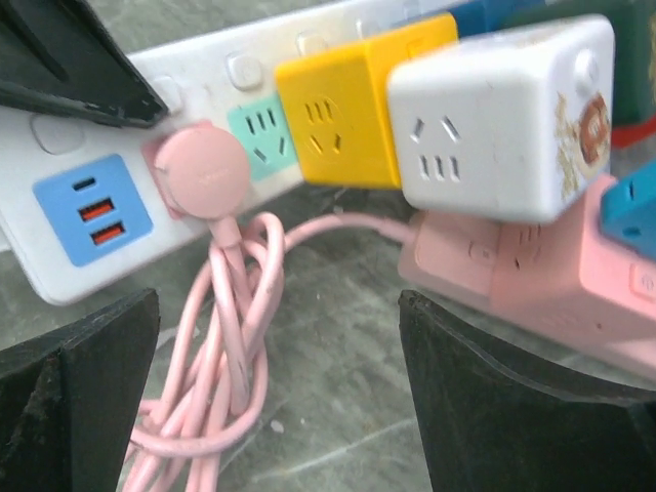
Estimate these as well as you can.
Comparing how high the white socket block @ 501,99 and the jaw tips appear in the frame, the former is higher.
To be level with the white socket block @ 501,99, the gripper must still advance 3.8 centimeters.
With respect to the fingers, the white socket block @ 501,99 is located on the right.
